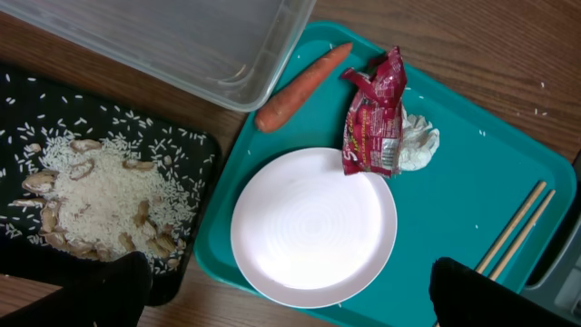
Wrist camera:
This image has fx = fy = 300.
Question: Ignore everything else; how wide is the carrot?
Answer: 2.3 centimetres

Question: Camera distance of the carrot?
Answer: 29.2 centimetres

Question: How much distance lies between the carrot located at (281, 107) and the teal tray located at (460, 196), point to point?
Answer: 25.5 centimetres

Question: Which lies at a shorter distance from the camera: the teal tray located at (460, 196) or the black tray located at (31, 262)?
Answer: the black tray

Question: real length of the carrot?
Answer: 12.4 centimetres

